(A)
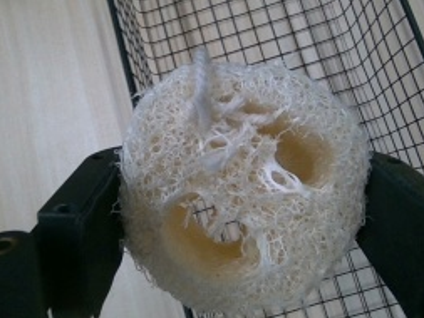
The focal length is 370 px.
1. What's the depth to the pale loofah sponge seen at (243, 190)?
approx. 7.1 centimeters
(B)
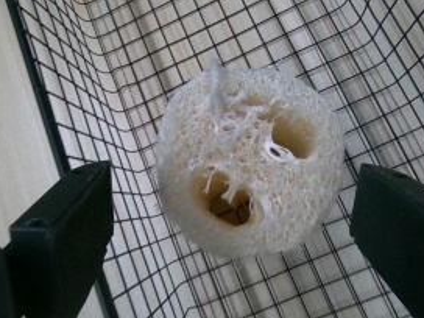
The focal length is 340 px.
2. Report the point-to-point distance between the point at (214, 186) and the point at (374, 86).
approx. 12.0 centimeters
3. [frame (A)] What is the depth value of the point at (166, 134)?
approx. 7.1 centimeters
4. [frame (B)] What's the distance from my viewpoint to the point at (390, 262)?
approx. 8.2 centimeters
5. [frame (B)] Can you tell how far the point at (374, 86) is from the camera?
approx. 18.1 centimeters
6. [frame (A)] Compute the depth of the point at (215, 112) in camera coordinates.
approx. 7.1 centimeters
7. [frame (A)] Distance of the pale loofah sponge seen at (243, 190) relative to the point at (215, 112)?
approx. 1.6 centimeters
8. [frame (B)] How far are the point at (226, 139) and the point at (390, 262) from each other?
approx. 5.3 centimeters
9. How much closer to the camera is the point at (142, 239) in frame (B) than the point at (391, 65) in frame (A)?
6.1 centimeters
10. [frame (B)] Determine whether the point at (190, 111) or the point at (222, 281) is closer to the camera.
the point at (190, 111)
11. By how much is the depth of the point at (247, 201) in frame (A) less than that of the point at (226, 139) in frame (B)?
3.2 centimeters
